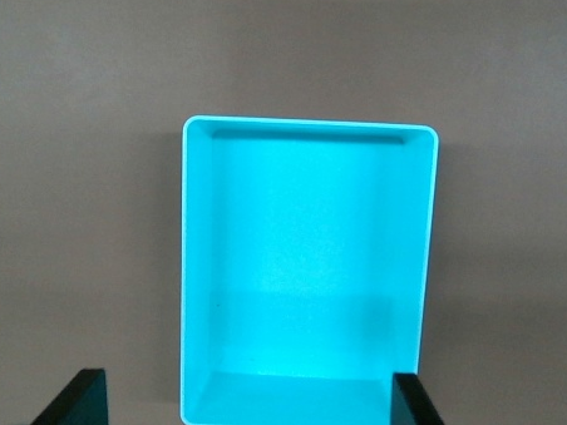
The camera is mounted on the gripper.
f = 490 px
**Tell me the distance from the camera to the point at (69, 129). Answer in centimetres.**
about 54.7 centimeters

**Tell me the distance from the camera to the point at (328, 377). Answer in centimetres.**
about 58.3 centimeters

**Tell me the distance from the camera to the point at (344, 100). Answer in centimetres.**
about 53.5 centimeters

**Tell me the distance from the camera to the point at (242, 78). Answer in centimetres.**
about 53.4 centimeters

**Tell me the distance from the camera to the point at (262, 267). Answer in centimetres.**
about 56.3 centimeters

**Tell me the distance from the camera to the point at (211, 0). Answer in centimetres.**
about 52.1 centimeters

